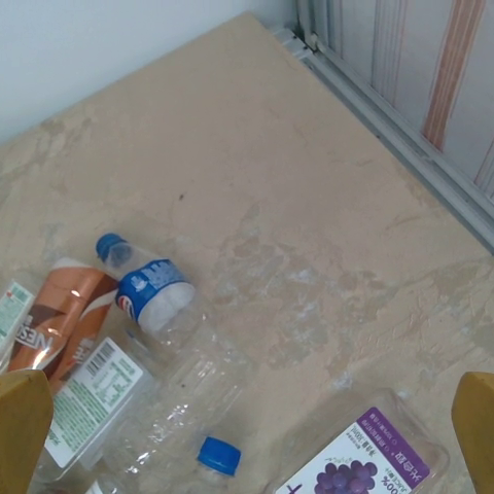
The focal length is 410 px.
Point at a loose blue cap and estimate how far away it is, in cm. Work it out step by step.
Position in the image: (218, 453)
Opposite edges: (201, 447), (238, 464)
Apparent size = sqrt((238 - 201)**2 + (464 - 447)**2) = 41 px
Physical size ~ 3.0 cm
Depth = focal length * physical size / apparent size = 410 * 3.0 / 41 = 30.0 cm
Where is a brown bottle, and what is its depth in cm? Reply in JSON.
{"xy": [61, 315], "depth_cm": 31.9}
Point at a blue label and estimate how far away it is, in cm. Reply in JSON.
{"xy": [153, 293], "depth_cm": 35.8}
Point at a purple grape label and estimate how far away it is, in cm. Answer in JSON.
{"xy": [375, 468], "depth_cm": 27.0}
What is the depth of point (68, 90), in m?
0.573
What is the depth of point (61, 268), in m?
0.334
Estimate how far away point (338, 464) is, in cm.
27.5
